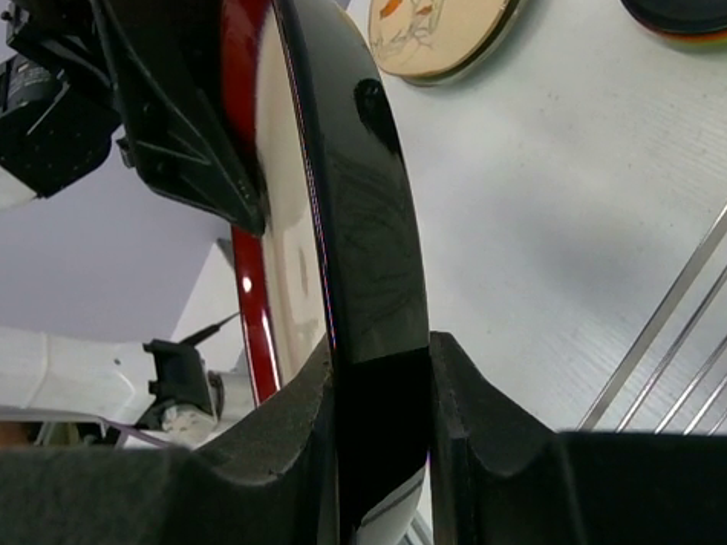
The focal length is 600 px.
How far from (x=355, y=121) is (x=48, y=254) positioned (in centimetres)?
79.7

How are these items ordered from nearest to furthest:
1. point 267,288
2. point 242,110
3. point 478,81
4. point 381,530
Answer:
1. point 381,530
2. point 242,110
3. point 267,288
4. point 478,81

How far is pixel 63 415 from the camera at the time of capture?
53.9 cm

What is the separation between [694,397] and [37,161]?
0.410 m

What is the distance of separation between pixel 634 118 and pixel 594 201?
6.3 centimetres

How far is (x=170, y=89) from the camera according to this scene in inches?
9.70

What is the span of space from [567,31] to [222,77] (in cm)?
32.8

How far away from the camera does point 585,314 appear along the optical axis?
1.364ft

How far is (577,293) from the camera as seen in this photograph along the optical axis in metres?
0.424

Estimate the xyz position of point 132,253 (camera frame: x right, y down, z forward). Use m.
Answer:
(-0.322, -0.027, 0.853)

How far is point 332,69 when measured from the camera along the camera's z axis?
12.3 centimetres

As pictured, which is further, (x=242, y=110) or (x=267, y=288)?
(x=267, y=288)

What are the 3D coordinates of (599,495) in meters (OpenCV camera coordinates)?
(0.015, 0.014, 0.039)

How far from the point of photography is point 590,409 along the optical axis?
0.400 m

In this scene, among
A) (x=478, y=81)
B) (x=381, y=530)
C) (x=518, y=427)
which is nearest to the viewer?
(x=518, y=427)

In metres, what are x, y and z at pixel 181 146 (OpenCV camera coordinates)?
(-0.081, -0.056, 0.269)

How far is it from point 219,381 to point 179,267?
297 millimetres

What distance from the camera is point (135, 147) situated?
0.918ft

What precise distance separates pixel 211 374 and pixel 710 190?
0.511 meters

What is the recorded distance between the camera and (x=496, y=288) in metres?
0.482

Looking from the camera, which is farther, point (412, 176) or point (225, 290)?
point (225, 290)

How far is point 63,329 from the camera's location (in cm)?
87.5

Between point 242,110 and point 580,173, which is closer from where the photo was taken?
point 242,110
